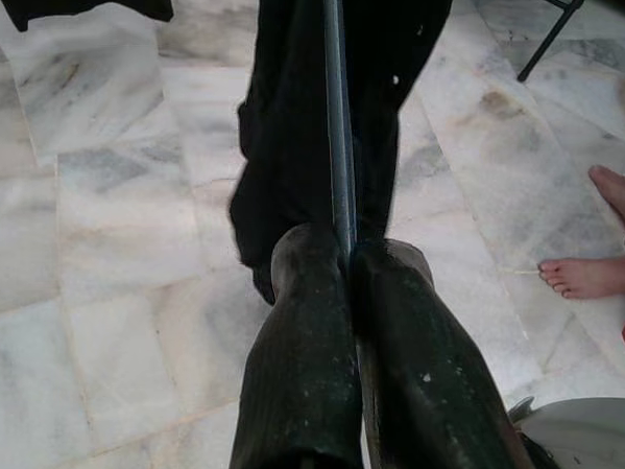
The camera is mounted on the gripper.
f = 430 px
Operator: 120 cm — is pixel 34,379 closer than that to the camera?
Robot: Yep.
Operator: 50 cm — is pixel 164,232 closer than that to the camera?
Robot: Nope.
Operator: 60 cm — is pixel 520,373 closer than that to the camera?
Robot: Nope.
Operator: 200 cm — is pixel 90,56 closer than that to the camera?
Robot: Yep.
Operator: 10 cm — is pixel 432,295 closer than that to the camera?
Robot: Yep.
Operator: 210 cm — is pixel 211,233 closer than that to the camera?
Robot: Yep.
